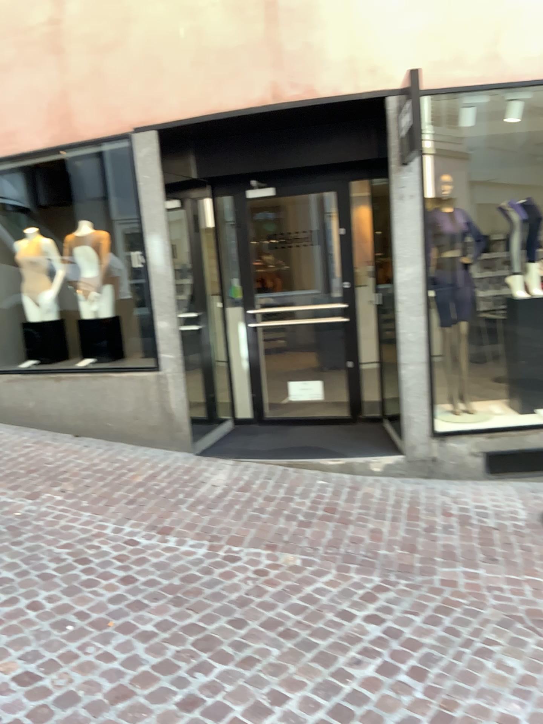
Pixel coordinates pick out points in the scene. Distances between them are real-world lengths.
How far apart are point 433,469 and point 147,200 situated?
293 cm

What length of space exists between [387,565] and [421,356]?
1.65m

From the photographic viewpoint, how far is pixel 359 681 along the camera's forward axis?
226 cm

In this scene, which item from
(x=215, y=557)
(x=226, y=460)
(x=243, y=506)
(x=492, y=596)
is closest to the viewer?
(x=492, y=596)

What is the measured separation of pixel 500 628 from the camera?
2.65m

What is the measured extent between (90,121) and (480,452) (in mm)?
3855

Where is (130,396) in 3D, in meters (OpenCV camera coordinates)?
(-1.16, 0.29, 4.95)

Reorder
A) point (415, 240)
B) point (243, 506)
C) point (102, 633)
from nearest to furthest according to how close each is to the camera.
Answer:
point (102, 633), point (243, 506), point (415, 240)

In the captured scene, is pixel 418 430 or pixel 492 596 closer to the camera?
pixel 492 596

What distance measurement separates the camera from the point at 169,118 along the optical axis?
437 centimetres

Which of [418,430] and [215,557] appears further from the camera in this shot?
[418,430]

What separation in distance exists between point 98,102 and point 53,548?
3256 millimetres

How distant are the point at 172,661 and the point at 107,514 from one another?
5.07 ft

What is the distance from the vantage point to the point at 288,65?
4121mm

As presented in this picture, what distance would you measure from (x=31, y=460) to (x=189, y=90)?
298 cm

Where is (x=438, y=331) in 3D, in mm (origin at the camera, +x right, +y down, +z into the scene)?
(1259, -220, 4609)

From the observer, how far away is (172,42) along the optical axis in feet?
14.1

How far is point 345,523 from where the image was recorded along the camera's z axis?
146 inches

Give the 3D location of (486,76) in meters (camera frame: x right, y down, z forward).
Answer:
(1.44, -1.91, 4.08)

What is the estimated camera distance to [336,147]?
476 cm

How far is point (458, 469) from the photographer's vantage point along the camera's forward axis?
4457 millimetres

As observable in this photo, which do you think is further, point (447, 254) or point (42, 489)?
point (447, 254)

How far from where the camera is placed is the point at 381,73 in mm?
4066
